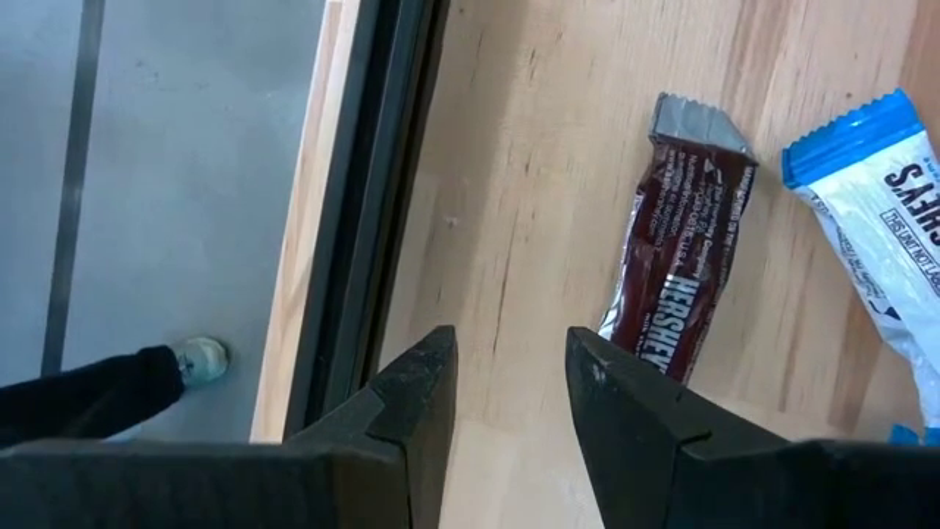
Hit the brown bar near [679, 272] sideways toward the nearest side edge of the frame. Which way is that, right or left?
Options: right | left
right
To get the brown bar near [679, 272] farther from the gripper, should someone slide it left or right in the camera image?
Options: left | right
right
